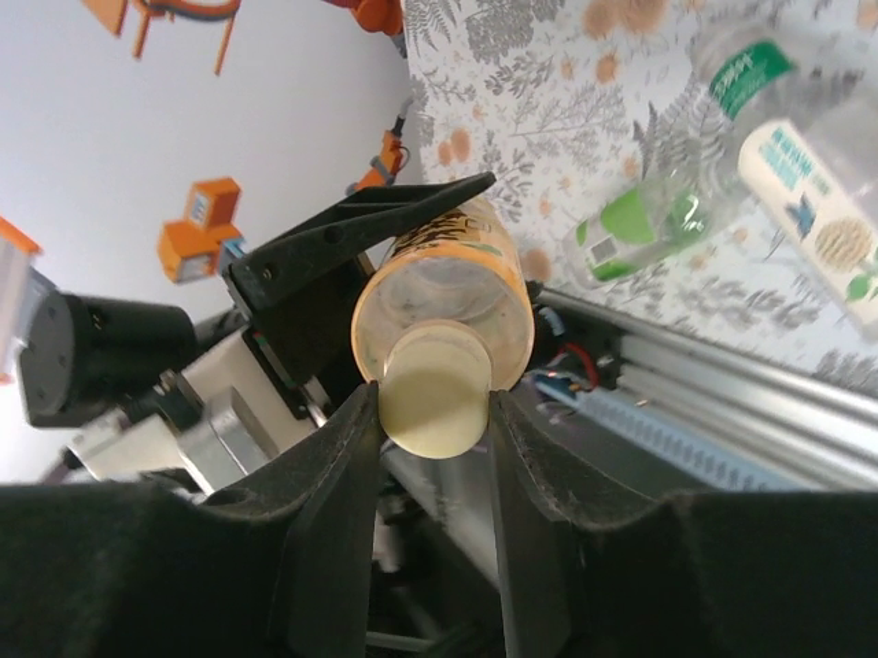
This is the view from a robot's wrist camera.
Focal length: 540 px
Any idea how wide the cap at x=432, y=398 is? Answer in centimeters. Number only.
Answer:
2.9
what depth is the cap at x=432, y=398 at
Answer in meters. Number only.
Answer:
0.140
